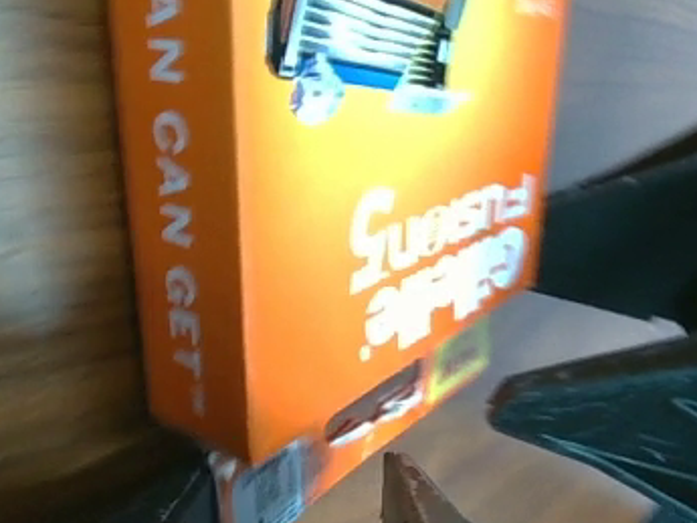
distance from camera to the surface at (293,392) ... 4.6 in
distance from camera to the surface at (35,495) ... 4.6 in
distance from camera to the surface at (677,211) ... 7.8 in
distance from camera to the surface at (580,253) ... 8.1 in
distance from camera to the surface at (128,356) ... 4.9 in
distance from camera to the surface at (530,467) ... 11.7 in
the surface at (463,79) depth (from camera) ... 5.2 in
